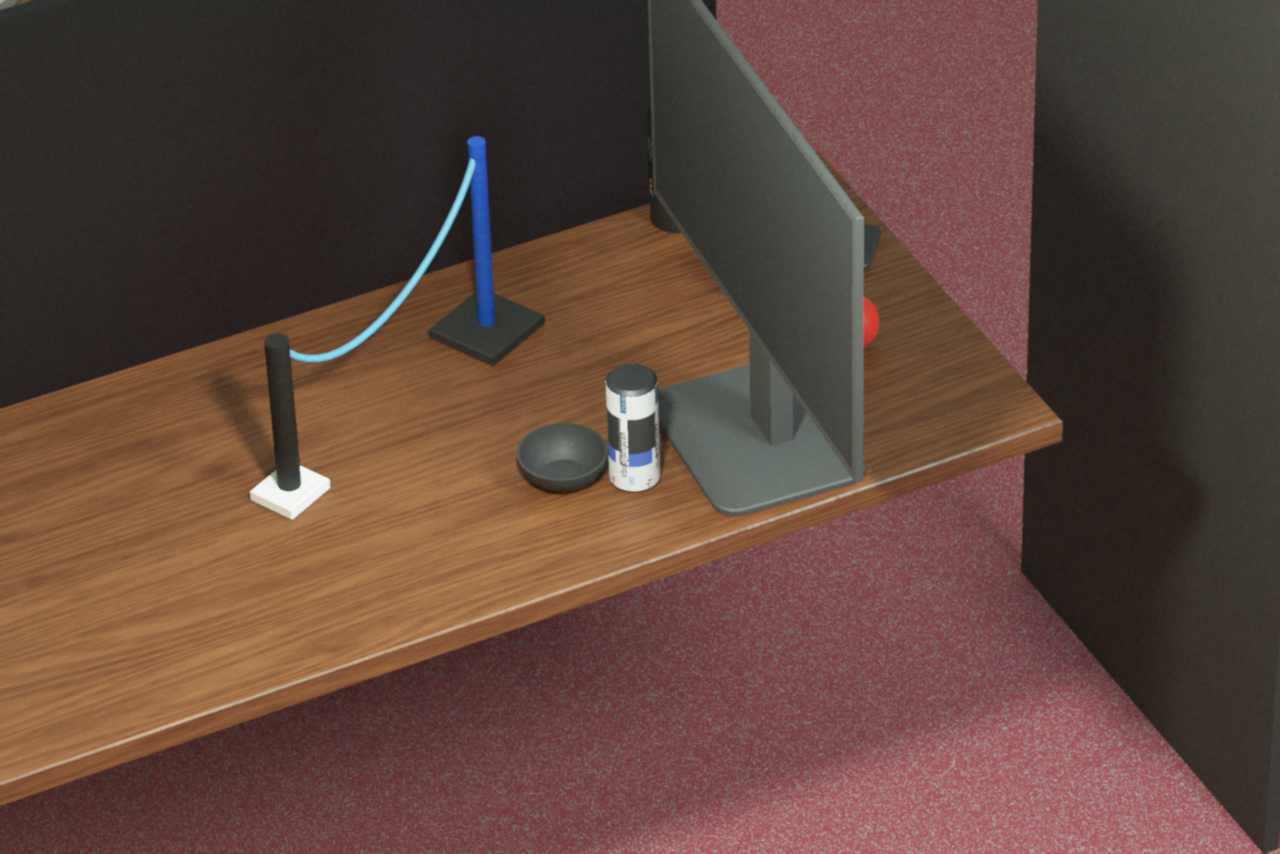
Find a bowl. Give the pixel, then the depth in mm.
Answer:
(562, 456), 5273 mm

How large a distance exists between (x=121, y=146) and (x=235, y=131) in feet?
0.45

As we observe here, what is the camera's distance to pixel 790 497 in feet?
17.09

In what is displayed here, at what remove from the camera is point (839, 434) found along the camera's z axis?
5019mm

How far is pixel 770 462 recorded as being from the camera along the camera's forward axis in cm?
525.0

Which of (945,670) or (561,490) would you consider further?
(945,670)

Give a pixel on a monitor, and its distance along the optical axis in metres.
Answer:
(763, 269), 5.110 metres

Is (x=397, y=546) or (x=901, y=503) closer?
(x=397, y=546)

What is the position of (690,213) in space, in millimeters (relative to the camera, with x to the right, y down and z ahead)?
(53, -223, 5291)

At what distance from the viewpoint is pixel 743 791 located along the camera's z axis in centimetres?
597.3

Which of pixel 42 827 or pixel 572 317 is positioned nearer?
pixel 572 317

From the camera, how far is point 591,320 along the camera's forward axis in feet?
17.91

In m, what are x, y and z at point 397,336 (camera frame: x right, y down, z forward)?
(-0.261, -0.097, 5.447)

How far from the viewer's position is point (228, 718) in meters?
5.01

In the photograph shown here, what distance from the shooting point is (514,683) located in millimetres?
6131

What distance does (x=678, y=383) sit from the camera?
5.36m

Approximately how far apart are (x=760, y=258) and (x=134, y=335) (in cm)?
95.1

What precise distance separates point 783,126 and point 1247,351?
0.81 meters

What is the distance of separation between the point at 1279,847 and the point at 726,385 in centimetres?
99.1
